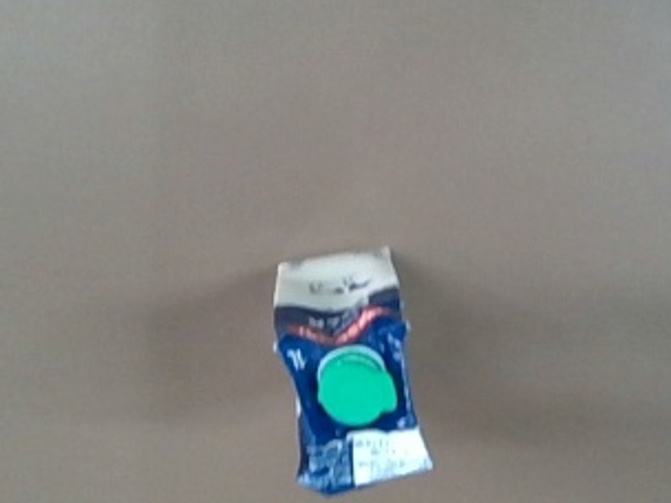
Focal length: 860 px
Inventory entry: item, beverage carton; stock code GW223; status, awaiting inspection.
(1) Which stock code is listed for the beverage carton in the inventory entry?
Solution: The listed stock code is GW223.
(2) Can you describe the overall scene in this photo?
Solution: A single drink-style carton with a round green cap sits on a plain brownish-grey surface, in the lower part of the frame. Its packaging is mostly dark blue and white with a reddish stripe. The rest of the view is empty, and the image is a little blurry.
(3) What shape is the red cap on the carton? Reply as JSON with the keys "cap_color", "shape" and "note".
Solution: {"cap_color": "green", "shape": "round", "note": "The cap is green, not red."}
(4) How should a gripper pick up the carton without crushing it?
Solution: Close gently on two opposite sides of its body, using only enough force to hold it, and avoid pulling on the cap.
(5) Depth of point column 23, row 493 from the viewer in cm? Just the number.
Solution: 59.2
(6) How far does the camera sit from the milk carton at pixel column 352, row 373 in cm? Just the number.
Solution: 37.7
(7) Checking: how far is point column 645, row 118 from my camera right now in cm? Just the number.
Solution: 54.9
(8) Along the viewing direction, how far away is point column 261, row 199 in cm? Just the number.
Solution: 55.6
